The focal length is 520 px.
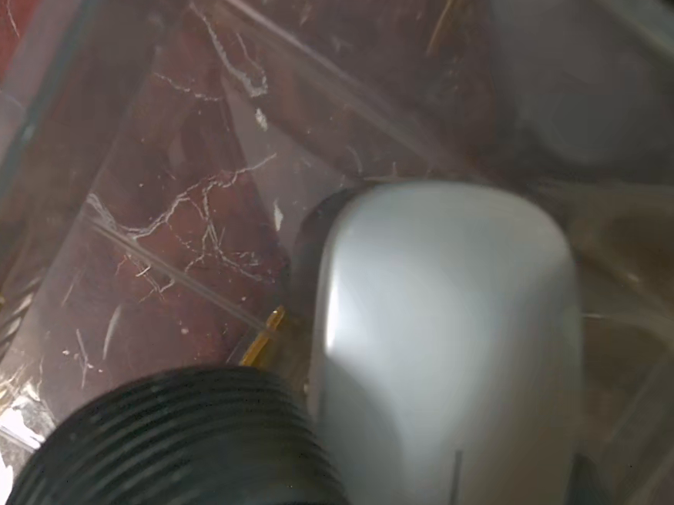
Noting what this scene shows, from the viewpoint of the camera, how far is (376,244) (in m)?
0.114

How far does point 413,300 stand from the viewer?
114 mm

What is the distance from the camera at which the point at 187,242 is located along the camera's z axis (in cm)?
27.5

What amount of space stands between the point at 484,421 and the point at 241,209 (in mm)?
192

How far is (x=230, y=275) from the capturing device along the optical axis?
287mm

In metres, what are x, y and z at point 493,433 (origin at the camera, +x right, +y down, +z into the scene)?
(0.030, 0.035, 0.121)

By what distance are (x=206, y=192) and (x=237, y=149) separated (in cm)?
2.7

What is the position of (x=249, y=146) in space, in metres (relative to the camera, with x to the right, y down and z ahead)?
(-0.049, -0.053, 0.282)

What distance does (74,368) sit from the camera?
259 millimetres

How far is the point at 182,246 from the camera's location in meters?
0.274

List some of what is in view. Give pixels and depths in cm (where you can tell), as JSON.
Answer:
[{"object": "silver mouse", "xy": [446, 384], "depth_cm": 11.6}, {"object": "clear drawer", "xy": [63, 88]}]

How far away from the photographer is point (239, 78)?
275 mm

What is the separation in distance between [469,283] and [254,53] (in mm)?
201

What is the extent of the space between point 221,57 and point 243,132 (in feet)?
0.124

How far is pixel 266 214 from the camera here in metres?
0.291
